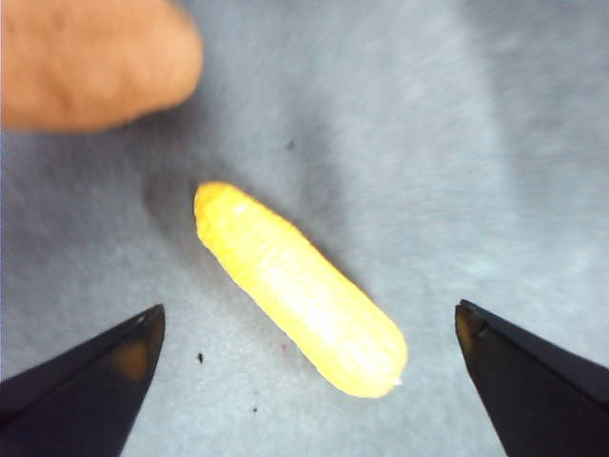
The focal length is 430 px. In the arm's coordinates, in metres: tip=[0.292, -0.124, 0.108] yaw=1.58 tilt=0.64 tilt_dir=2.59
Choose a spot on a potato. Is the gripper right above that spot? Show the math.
Potato: pixel (90, 62)
Going straight down, the gripper lands at: (241, 311)
Offset right in the image ≈ -0.072 m
Offset up in the image ≈ 0.095 m
Image right, in the arm's axes = (cos(yaw), sin(yaw)) = (cos(1.58), sin(1.58)) = (-0.009, 1.000)
Image up, in the arm's axes = (-sin(yaw), cos(yaw)) = (-1.000, -0.009)
Move = offset right · image right + offset up · image up = -0.072 · (-0.009, 1.000) + 0.095 · (-1.000, -0.009) = (-0.094, -0.073) m
Target = tip + move = (0.292, -0.124) + (-0.094, -0.073) = (0.198, -0.197) m
Length of the move = √((-0.094)² + (-0.073)²) = 0.119 m
Lined up (within 0.02 m)? 0.119 ≥ 0.02, so no
